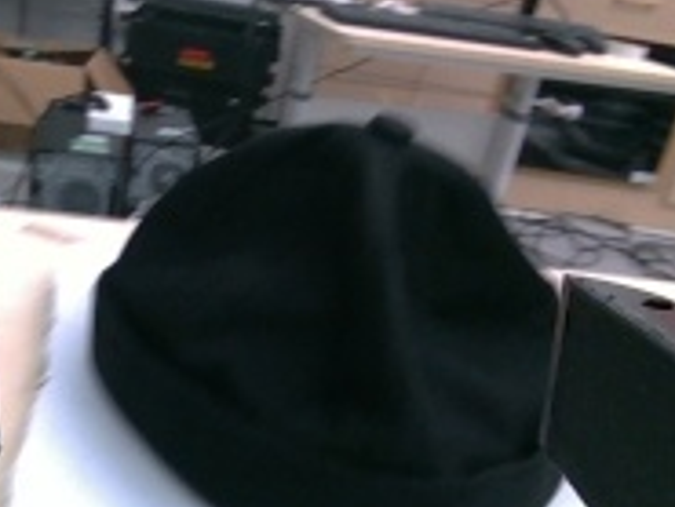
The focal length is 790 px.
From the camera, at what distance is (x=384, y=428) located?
233 millimetres

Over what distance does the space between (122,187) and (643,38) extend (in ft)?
6.866

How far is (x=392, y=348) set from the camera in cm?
24.0

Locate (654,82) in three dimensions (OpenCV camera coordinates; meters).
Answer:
(0.624, -0.343, 1.745)

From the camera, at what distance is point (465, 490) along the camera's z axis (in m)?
0.234

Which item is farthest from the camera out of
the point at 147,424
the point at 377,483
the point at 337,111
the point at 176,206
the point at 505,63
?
the point at 337,111

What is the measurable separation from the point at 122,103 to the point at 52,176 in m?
0.339

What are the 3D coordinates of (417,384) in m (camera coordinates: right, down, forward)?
(0.022, 0.039, 0.239)

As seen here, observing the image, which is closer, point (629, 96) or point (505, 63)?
point (505, 63)

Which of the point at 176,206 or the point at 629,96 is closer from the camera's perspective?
the point at 176,206

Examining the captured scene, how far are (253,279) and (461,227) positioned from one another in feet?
0.253

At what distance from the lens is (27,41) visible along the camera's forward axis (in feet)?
8.958

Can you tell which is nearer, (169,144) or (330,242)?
(330,242)

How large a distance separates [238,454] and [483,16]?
6.193ft

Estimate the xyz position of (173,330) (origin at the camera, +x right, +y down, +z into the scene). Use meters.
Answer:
(-0.056, 0.026, 0.265)

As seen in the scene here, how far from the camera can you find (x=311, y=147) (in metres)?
0.281

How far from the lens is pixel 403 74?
2784mm

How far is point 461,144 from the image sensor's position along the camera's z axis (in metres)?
2.213

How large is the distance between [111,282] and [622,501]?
8.97 inches

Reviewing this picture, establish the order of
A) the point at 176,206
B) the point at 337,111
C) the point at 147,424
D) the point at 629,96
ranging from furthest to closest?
the point at 629,96 → the point at 337,111 → the point at 176,206 → the point at 147,424

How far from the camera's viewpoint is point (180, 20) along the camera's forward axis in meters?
2.809

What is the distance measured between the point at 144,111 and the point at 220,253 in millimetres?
1728

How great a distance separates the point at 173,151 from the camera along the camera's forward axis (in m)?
1.742
